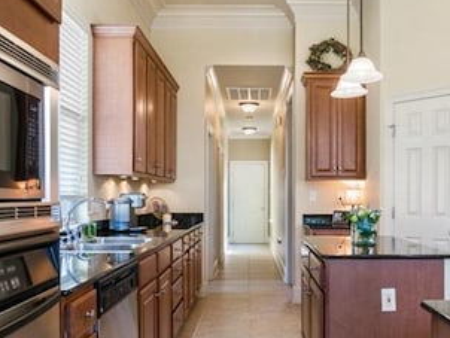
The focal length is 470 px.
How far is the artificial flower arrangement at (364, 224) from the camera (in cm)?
299.3
